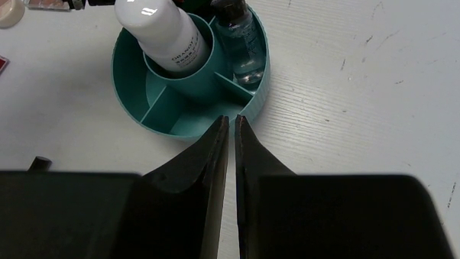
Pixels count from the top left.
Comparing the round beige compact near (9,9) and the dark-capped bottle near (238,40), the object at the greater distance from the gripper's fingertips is the round beige compact.
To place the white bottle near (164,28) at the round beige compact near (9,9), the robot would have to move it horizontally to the left in the image.
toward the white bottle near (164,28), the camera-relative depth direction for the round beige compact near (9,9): closer
